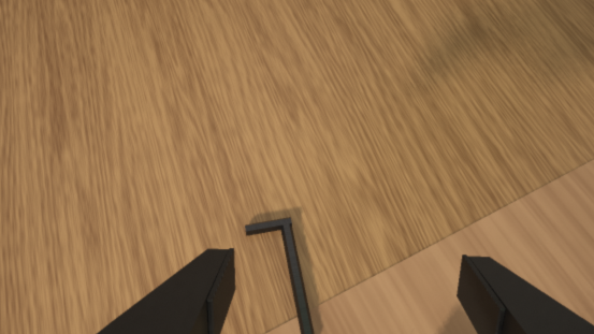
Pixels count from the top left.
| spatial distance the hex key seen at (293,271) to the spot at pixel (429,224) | 88 mm |
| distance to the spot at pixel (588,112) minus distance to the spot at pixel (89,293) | 75 mm |
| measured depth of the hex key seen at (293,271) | 228 mm |
